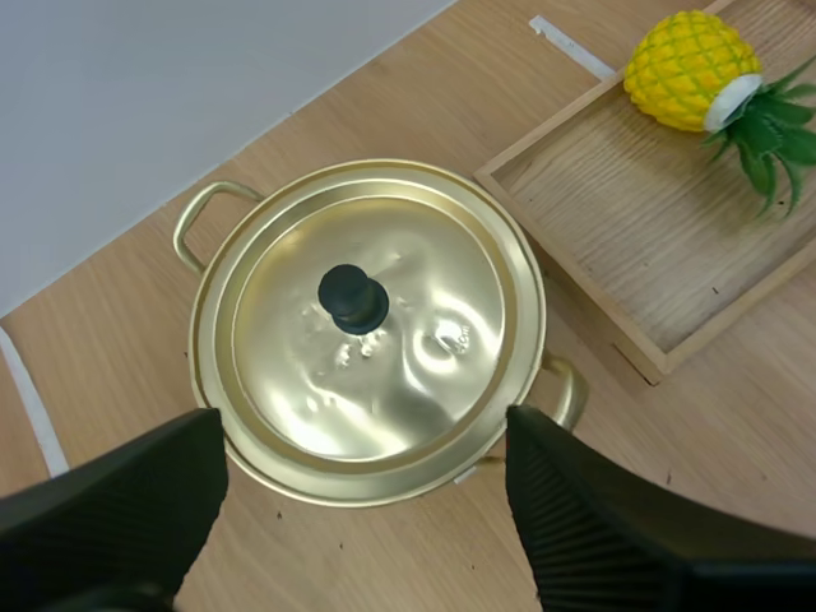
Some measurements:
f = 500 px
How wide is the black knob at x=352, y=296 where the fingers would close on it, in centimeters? 2.4cm.
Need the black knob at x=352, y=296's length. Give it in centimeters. 3.4cm.
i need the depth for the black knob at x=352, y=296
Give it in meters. 0.207m.
